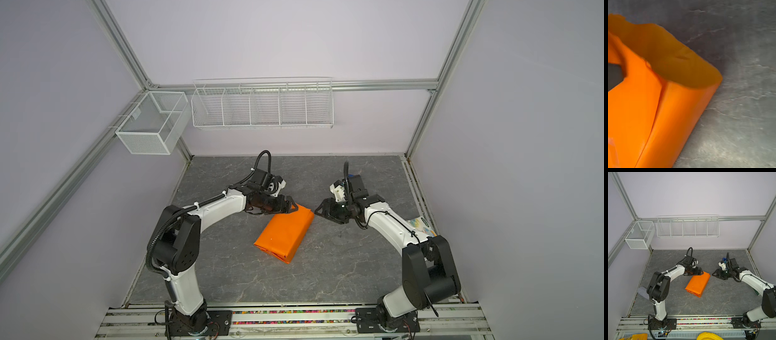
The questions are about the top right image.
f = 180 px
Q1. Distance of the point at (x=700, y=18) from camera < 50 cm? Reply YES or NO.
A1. YES

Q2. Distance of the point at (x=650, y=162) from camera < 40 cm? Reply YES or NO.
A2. YES

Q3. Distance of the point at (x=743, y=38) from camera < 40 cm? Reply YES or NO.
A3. YES

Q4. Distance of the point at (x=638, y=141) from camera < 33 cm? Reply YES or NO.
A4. YES

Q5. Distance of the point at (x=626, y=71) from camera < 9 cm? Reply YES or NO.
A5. NO

